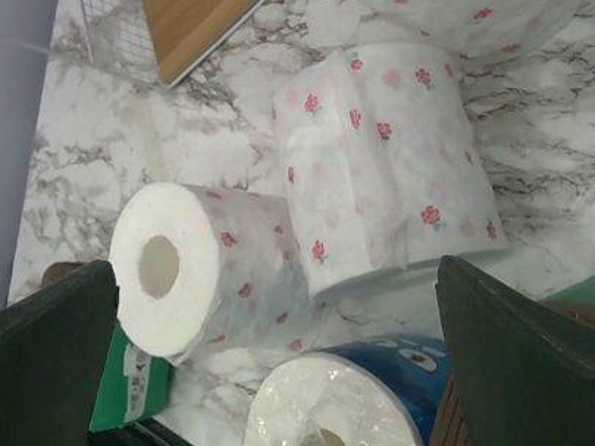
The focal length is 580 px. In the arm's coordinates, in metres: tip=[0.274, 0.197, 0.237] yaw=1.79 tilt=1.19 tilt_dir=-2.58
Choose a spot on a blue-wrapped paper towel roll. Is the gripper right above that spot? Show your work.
Blue-wrapped paper towel roll: pixel (341, 418)
Spot straight below the gripper: (549, 288)
Gap right in the picture ~ -0.069 m
Gap up in the picture ~ -0.060 m
Picture right, in the arm's axes = (cos(yaw), sin(yaw)) = (cos(1.79), sin(1.79)) = (-0.217, 0.976)
Picture up, in the arm's axes = (-sin(yaw), cos(yaw)) = (-0.976, -0.217)
Move = gap right * picture right + gap up * picture up = -0.069 * (-0.217, 0.976) + (-0.060) * (-0.976, -0.217) = (0.074, -0.054) m
Target = tip + move = (0.274, 0.197) + (0.074, -0.054) = (0.348, 0.143) m
Length of the move = sqrt(0.074**2 + (-0.054)**2) = 0.092 m
Lined up (within 0.02 m)? 0.092 >= 0.02, so no
